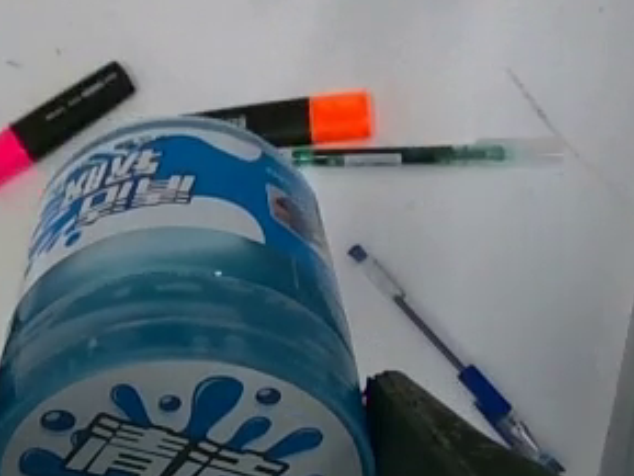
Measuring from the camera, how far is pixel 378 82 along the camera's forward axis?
49.3cm

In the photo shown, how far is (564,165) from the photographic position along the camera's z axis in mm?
471

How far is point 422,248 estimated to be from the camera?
0.460 m

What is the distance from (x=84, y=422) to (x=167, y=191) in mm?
44

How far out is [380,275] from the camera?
45.4 centimetres

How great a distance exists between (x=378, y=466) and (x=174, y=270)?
0.044m

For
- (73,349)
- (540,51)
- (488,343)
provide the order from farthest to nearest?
(540,51)
(488,343)
(73,349)

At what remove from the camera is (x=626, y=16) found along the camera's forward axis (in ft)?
1.630

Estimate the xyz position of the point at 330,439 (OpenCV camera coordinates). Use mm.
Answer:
(2, 31, 132)

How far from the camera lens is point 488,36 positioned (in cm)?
49.8

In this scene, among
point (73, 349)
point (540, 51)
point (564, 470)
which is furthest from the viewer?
point (540, 51)

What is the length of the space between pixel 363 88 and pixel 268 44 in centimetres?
6.2

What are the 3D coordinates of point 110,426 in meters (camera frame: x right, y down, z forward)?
(-0.031, 0.028, 0.124)

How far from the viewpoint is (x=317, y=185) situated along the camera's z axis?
1.561ft

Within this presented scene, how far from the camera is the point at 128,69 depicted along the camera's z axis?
1.666 feet

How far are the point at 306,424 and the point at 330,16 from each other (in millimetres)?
411

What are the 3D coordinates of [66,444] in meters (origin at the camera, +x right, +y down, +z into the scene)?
(-0.038, 0.031, 0.125)

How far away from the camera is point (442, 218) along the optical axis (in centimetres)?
46.5

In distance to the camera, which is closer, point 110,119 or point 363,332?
point 363,332

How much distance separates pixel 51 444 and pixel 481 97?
0.398m

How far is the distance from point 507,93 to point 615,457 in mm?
197

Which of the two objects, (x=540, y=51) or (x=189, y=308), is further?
(x=540, y=51)

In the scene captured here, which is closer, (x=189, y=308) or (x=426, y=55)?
(x=189, y=308)
